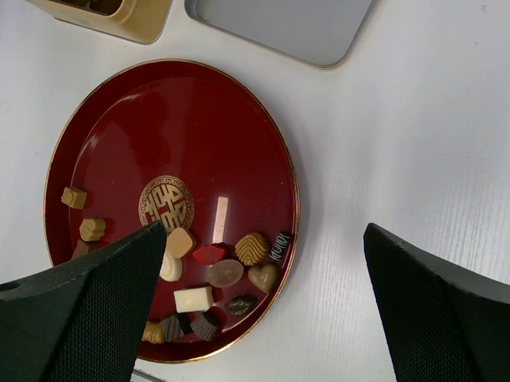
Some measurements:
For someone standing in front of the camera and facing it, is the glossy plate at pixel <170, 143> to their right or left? right
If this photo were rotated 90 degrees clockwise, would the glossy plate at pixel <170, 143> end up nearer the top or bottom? top
